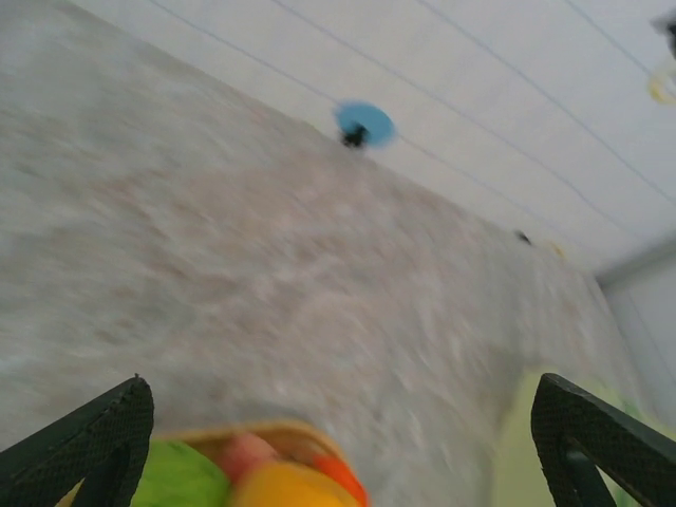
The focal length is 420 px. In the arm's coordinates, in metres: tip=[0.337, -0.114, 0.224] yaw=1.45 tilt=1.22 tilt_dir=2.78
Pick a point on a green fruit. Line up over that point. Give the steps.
Green fruit: pixel (180, 477)
Going straight down, the gripper lands at: (170, 488)
Error right in the image ≈ 0.004 m
Error up in the image ≈ 0.006 m
Image right, in the arm's axes = (cos(yaw), sin(yaw)) = (cos(1.45), sin(1.45)) = (0.121, 0.993)
Image up, in the arm's axes = (-sin(yaw), cos(yaw)) = (-0.993, 0.121)
Move = error right * image right + error up * image up = 0.004 * (0.121, 0.993) + 0.006 * (-0.993, 0.121) = (-0.005, 0.005) m
Goal = tip + move = (0.337, -0.114) + (-0.005, 0.005) = (0.332, -0.109) m
Distance to move = sqrt((-0.005)^2 + 0.005^2) = 0.007 m
Lined up before moving (within 0.02 m)? 0.007 < 0.02, so yes
